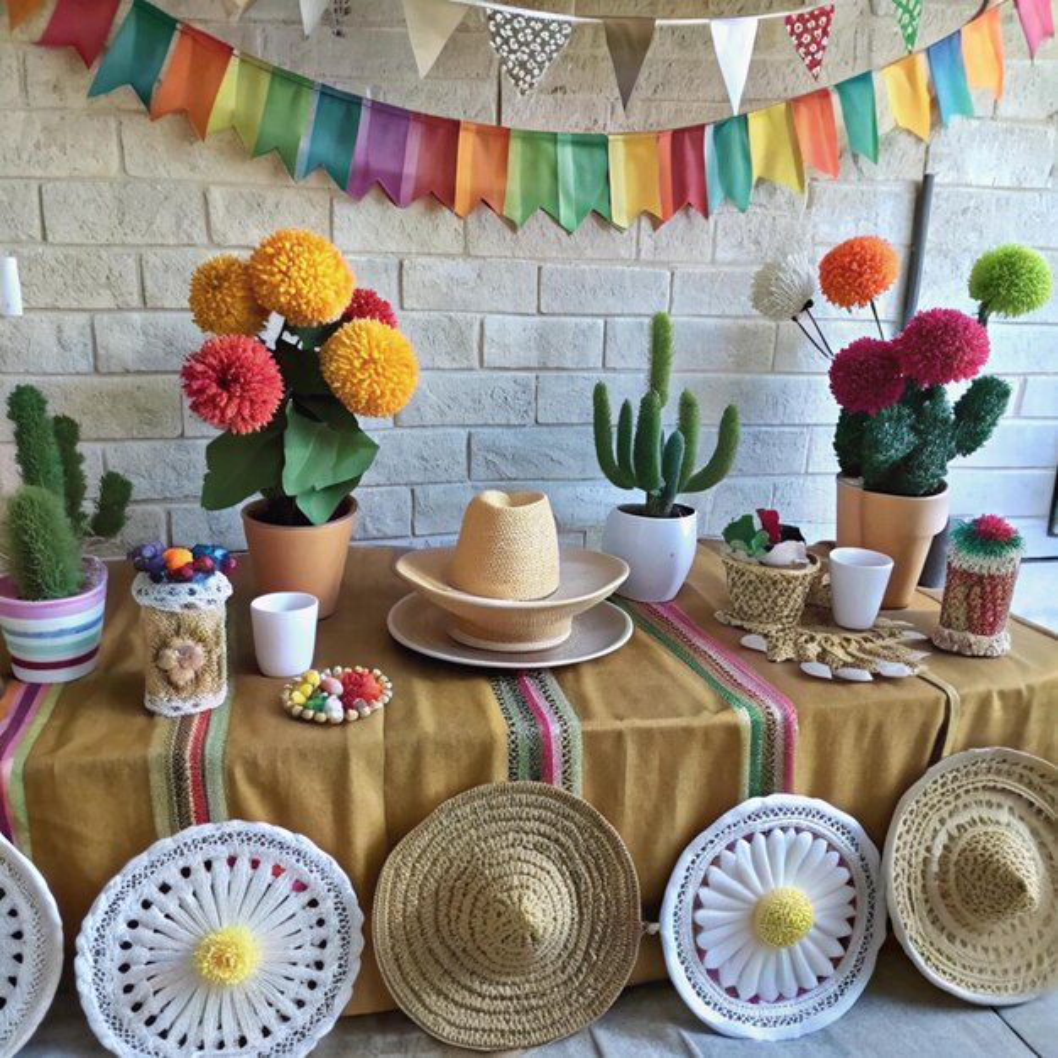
- the potted flower arrangement at <293, 401> span across (m): 0.25
- max dimension of the white plate at <443, 648> (m): 0.28
- the white crochet doily at <200, 910> est. width (m): 0.29
